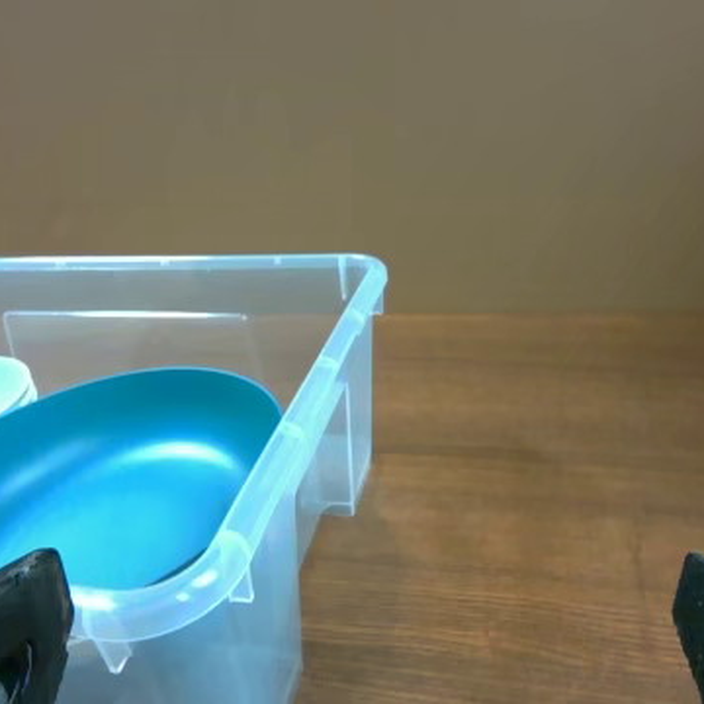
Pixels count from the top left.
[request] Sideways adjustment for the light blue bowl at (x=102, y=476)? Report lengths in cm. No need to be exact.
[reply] Left: 18 cm.
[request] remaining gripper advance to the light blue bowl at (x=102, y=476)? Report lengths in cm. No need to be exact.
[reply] About 24 cm.
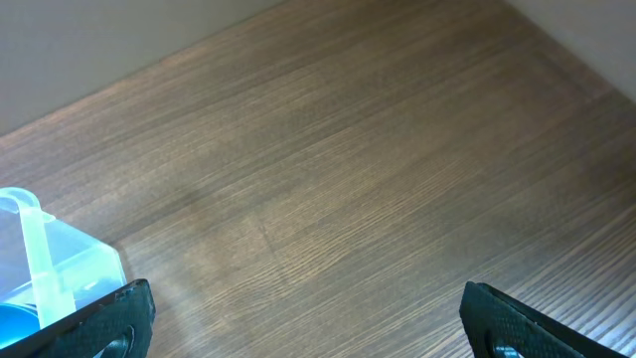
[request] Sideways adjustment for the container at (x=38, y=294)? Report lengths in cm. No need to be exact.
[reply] Left: 19 cm.
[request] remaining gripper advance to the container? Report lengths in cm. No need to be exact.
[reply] About 9 cm.
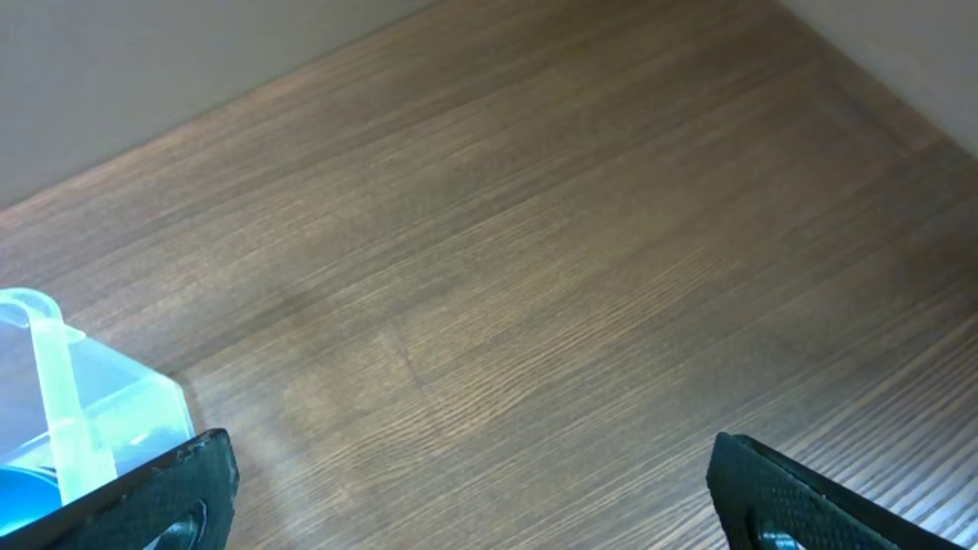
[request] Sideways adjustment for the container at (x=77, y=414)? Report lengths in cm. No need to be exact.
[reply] Left: 19 cm.
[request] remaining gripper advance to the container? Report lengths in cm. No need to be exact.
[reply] About 11 cm.
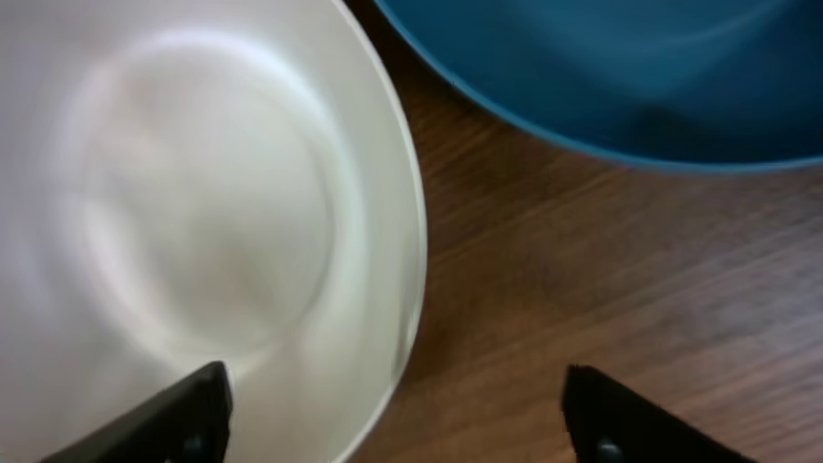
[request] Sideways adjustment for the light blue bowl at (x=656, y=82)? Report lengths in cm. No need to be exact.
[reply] Right: 8 cm.
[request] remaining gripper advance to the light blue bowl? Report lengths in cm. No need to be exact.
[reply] About 8 cm.
